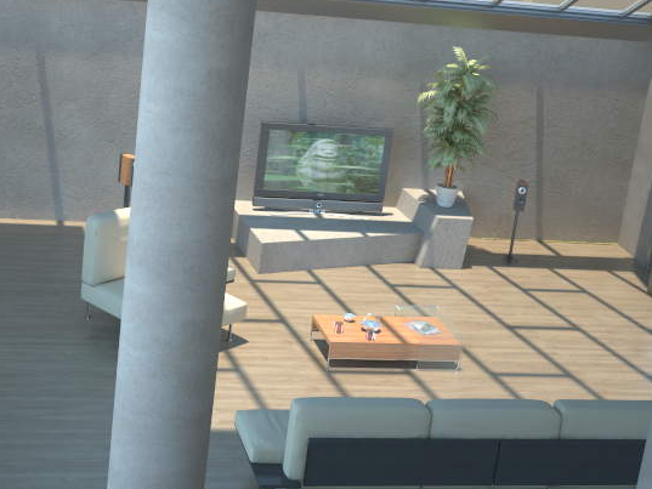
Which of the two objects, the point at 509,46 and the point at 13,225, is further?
the point at 509,46

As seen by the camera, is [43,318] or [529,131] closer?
[43,318]

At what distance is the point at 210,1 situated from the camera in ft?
11.6

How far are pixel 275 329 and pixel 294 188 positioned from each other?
9.21 feet

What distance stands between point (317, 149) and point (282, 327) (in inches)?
116

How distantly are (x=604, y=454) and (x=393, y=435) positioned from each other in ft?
4.65

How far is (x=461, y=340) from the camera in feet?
31.8

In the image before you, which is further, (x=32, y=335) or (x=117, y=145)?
(x=117, y=145)

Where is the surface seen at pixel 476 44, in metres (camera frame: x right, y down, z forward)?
(1.79, -2.40, 12.99)

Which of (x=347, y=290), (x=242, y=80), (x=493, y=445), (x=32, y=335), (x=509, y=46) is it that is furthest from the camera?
(x=509, y=46)

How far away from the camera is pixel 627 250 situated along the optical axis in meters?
14.1

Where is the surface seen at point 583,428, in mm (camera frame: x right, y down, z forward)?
(1625, 1165, 7205)

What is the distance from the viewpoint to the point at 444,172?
13432mm

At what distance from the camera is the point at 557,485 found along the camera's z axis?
7.38 m

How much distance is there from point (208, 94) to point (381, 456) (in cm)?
373

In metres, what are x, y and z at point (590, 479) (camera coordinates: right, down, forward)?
(1.68, 1.50, 7.28)

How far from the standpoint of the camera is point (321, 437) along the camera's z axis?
6.71 metres

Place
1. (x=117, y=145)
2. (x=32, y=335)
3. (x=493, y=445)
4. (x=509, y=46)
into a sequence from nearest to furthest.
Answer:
(x=493, y=445)
(x=32, y=335)
(x=117, y=145)
(x=509, y=46)

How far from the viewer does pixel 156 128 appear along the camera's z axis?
12.1ft

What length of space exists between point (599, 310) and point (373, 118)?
3355mm

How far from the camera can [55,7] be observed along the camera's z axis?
453 inches

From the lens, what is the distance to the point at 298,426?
21.9 ft

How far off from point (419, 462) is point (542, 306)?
204 inches
